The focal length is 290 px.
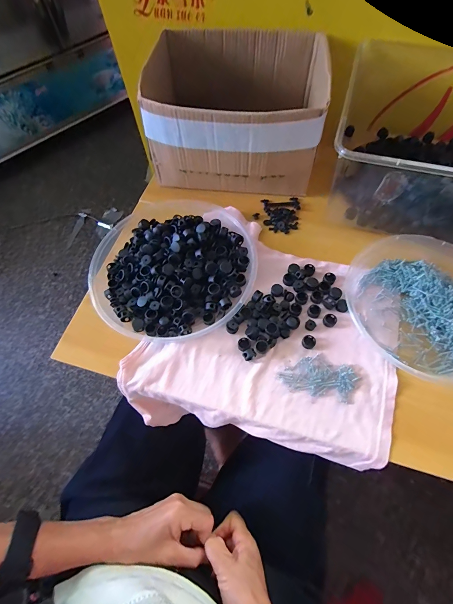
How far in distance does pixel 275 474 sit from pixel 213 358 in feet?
0.73

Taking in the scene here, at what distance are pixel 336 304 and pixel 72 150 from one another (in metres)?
1.42

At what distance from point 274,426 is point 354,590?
0.66 meters

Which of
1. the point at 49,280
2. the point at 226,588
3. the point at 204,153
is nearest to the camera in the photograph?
the point at 226,588

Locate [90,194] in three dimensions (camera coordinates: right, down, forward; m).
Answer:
(-0.596, -0.472, 1.259)

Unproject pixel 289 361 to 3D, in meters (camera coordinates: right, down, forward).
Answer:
(0.082, 0.077, 0.373)

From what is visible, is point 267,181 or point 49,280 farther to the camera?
point 49,280

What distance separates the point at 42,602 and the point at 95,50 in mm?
1669

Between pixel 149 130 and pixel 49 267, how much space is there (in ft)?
2.90

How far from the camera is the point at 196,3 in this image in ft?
1.59

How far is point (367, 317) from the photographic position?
39.1 centimetres

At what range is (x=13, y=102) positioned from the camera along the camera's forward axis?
3.742 feet

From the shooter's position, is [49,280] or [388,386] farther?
[49,280]

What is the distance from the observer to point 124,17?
20.63 inches

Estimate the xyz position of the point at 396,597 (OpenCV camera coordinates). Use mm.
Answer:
(389, 678, 661)

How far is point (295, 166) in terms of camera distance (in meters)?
0.45

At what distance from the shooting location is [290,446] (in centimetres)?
36.7

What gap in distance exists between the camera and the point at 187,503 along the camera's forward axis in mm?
353

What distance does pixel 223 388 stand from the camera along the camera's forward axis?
362mm

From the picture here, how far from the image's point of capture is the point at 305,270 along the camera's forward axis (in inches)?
16.55

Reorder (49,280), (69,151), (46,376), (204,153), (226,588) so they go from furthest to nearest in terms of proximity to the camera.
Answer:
(69,151), (49,280), (46,376), (204,153), (226,588)

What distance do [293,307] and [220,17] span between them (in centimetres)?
61.2
